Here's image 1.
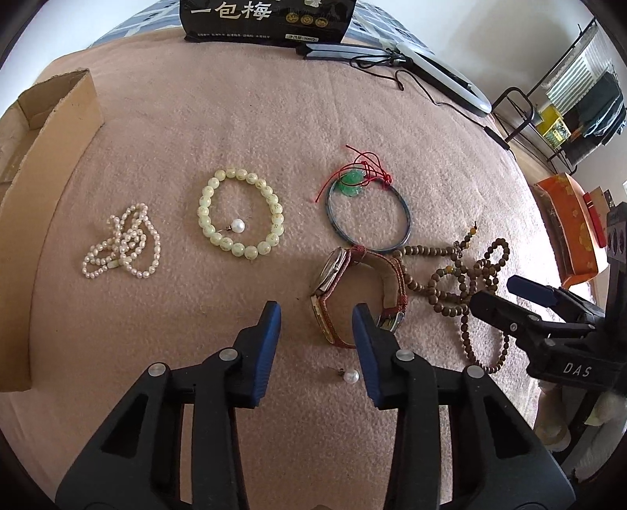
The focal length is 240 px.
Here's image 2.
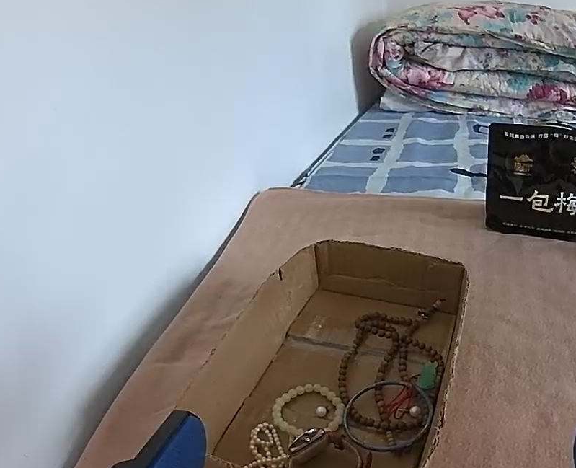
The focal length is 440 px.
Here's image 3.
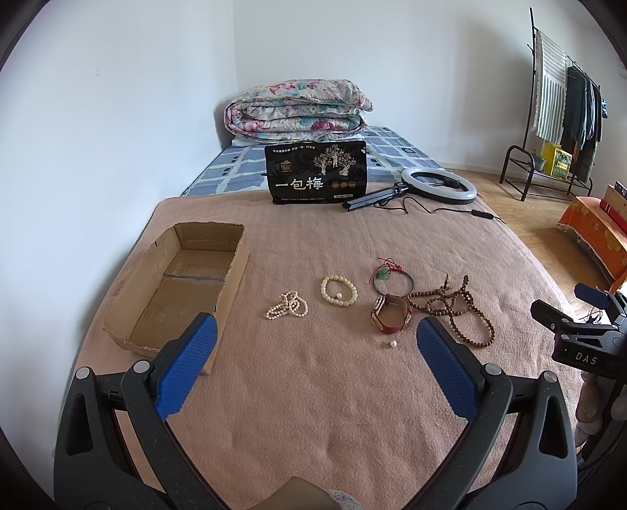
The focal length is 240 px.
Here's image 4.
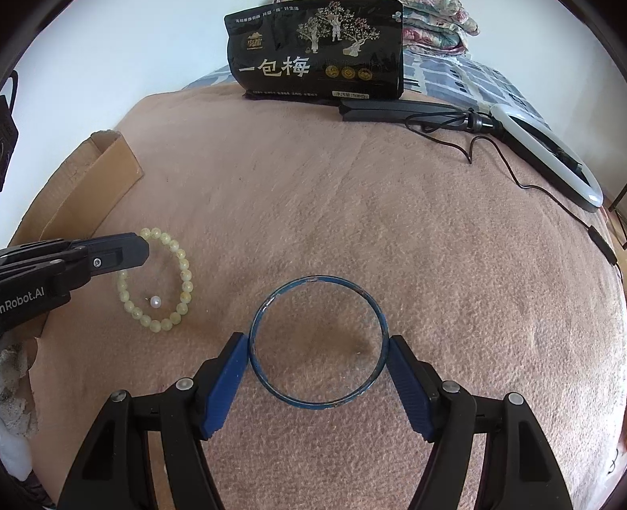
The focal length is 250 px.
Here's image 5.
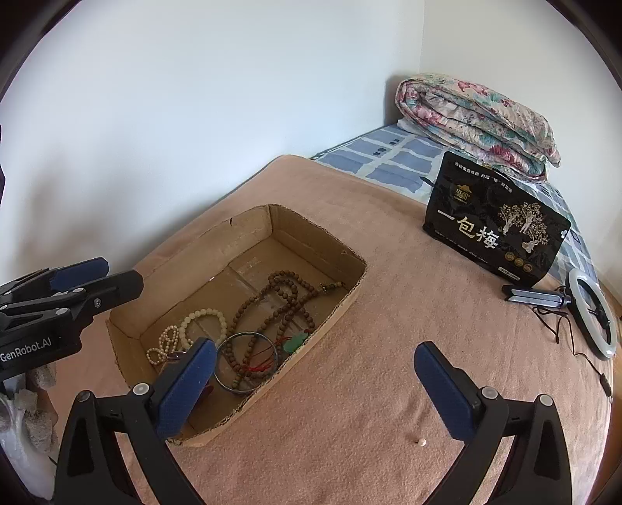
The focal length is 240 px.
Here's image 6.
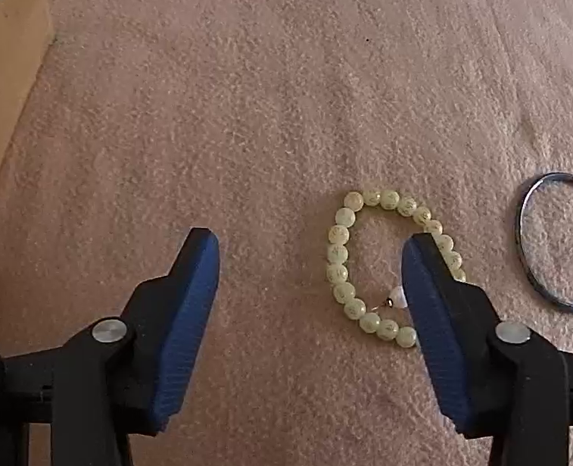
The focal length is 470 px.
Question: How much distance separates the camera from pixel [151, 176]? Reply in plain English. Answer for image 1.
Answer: Pixel [151, 176] appears at a camera distance of 14 centimetres.

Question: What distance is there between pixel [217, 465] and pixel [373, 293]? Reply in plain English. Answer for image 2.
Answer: The real-world distance between pixel [217, 465] and pixel [373, 293] is approximately 26 centimetres.

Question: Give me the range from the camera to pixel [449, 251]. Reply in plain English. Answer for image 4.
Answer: Pixel [449, 251] appears at a camera distance of 15 centimetres.

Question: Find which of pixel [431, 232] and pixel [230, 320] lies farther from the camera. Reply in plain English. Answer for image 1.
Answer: Looking at pixel [431, 232] and pixel [230, 320], the one further back is pixel [431, 232].

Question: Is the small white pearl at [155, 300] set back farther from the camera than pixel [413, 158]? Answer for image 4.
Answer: No

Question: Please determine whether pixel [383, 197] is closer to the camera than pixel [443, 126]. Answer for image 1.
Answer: Yes

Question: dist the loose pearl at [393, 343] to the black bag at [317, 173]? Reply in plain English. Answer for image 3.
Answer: The vector from the loose pearl at [393, 343] to the black bag at [317, 173] has a length of 41 centimetres.

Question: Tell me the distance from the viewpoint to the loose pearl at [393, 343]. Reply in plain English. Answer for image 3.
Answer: The distance from the camera to the loose pearl at [393, 343] is 29 centimetres.

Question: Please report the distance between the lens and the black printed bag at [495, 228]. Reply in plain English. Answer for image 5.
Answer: The distance from the camera to the black printed bag at [495, 228] is 28 centimetres.

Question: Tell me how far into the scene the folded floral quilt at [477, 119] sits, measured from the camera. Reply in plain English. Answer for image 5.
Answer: From where the picture was taken, the folded floral quilt at [477, 119] is about 63 centimetres away.

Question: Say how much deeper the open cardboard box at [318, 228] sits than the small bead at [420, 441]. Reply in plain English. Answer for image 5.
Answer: Along the optical axis, the open cardboard box at [318, 228] lies beyond the small bead at [420, 441] by 10 centimetres.

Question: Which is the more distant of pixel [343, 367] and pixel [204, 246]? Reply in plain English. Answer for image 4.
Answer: Between pixel [343, 367] and pixel [204, 246], the more distant from the lens is pixel [204, 246].

